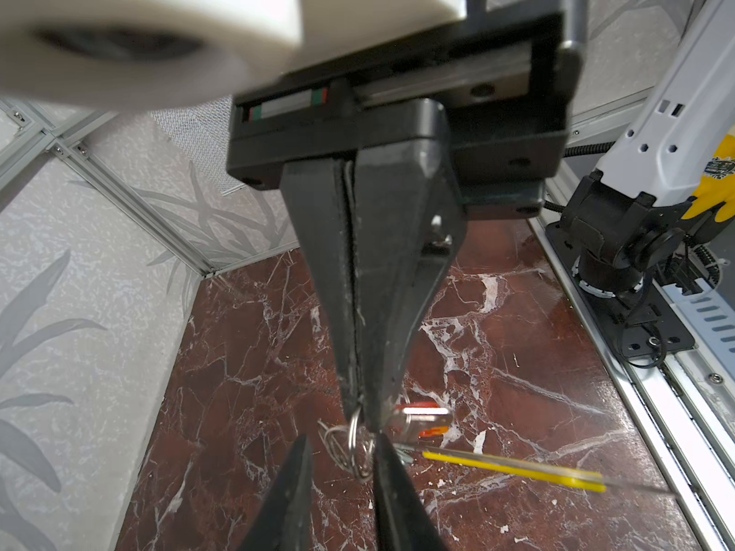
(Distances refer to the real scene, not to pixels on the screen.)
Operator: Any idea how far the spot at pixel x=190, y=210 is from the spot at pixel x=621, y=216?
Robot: 0.744 metres
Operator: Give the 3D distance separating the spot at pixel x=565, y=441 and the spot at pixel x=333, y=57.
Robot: 0.406 metres
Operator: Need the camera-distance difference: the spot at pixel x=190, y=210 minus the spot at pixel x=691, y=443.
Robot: 0.357 metres
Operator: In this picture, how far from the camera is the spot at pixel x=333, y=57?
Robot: 0.084 metres
